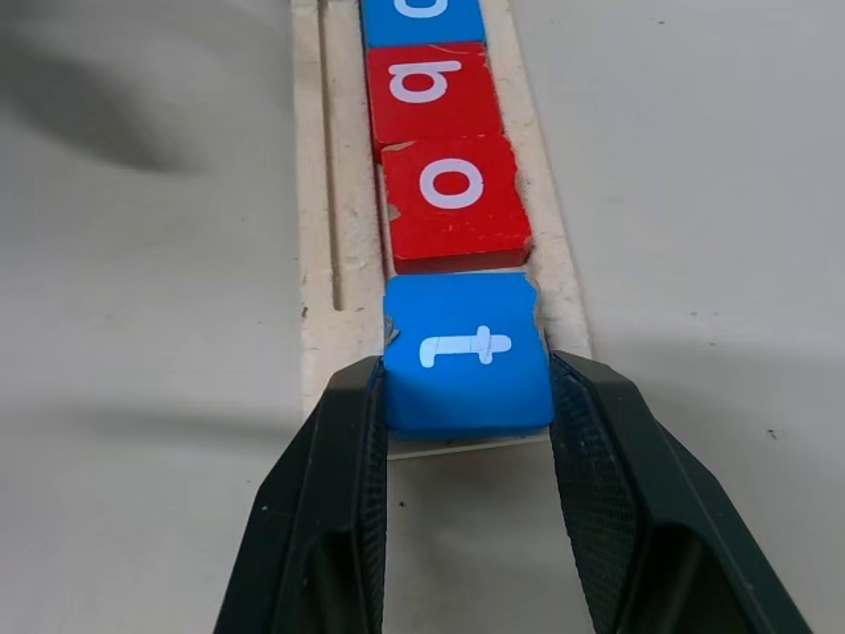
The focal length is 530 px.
**Question:** Tell me how wide the blue block located at [465, 350] is. Reply in plain English.
**Answer:** About 1.1 in across.

